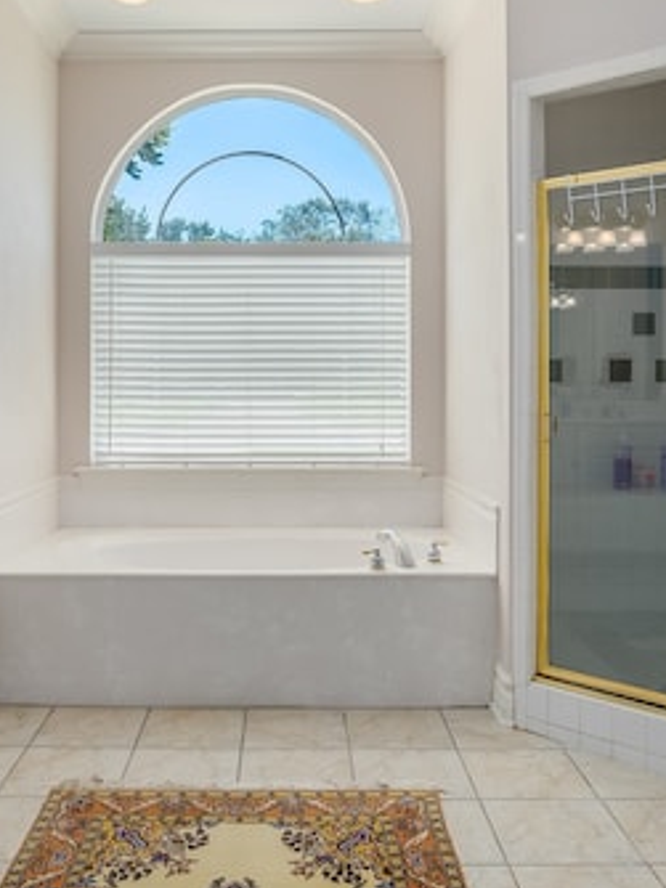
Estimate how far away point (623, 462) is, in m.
3.037
